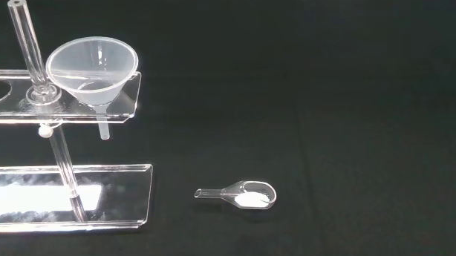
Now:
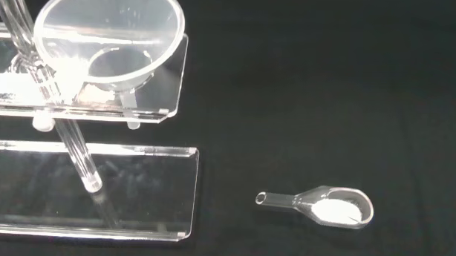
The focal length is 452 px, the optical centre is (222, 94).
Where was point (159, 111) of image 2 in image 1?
[123, 115]
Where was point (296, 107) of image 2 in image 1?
[225, 134]
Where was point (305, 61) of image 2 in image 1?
[232, 102]
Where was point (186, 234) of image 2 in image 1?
[144, 221]
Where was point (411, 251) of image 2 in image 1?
[303, 222]
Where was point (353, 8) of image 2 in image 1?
[267, 65]
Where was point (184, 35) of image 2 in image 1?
[138, 72]
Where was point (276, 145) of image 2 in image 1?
[210, 159]
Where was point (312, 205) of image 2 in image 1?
[233, 195]
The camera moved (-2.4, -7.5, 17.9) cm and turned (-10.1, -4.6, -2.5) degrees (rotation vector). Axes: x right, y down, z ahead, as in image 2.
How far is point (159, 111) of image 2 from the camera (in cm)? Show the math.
Match in image 1: (123, 115)
Lens distortion: small
With the camera's turn undone = (123, 115) rotated by (10.1, 4.6, 2.5) degrees = (161, 32)
Disparity in y = 32 − 111 = -79 px
Pixels from centre = 32 − 94 = -62 px
Depth = (focal length × move down − pixels from centre × move ahead) ÷ disparity = (452 × (-7.5) − (-62) × 17.9) ÷ (-79) = (-3390 − (-1109.8)) ÷ (-79) = -2280.2 ÷ (-79) = 28.9 cm
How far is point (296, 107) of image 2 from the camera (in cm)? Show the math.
Match in image 1: (225, 134)
Lens distortion: small
With the camera's turn undone = (225, 134) rotated by (10.1, 4.6, 2.5) degrees = (261, 55)
Disparity in y = 55 − 107 = -52 px
Pixels from centre = 55 − 94 = -39 px
Depth = (focal length × move down − pixels from centre × move ahead) ÷ disparity = (452 × (-7.5) − (-39) × 17.9) ÷ (-52) = (-3390 − (-698.1)) ÷ (-52) = -2691.9 ÷ (-52) = 51.8 cm
